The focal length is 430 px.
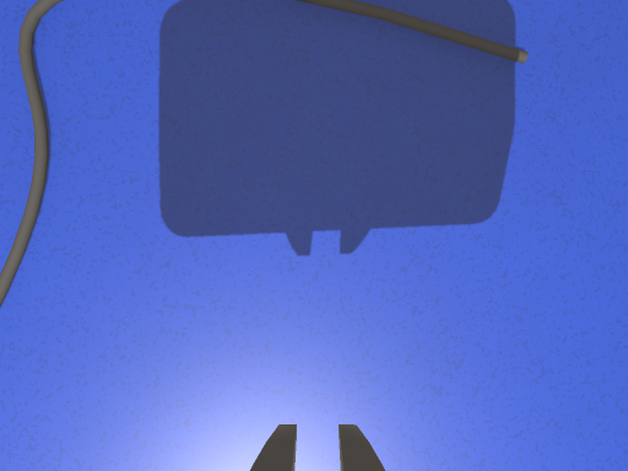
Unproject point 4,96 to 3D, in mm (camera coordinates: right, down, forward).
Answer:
(-132, -59, 185)

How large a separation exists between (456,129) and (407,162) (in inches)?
1.06

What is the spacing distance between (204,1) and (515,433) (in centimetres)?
23.3

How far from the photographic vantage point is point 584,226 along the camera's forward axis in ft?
0.64

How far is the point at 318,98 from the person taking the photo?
0.19 meters

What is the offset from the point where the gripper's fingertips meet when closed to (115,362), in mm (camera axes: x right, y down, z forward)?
(-84, -2, 59)

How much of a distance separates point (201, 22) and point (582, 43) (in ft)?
0.56

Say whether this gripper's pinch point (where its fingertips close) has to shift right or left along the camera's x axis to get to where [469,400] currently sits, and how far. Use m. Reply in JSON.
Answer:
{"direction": "right", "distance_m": 0.067}

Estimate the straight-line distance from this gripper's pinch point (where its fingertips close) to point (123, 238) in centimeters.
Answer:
11.6

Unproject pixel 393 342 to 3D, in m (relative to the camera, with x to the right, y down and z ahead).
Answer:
(0.034, 0.047, 0.189)

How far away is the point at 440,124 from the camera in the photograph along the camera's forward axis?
7.64 inches

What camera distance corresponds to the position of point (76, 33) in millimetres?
188

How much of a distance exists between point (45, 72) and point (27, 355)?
4.72 inches

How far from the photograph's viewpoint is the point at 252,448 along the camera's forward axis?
184 millimetres

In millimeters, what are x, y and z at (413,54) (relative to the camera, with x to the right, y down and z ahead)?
(45, -81, 195)

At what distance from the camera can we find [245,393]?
0.18 m

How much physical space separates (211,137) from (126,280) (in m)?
0.07

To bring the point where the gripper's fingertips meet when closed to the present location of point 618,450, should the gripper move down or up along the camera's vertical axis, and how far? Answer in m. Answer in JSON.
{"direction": "down", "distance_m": 0.040}

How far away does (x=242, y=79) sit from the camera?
190 millimetres

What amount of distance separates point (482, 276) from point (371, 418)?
0.08m

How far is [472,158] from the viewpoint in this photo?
0.19 meters

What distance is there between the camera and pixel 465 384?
19.0cm
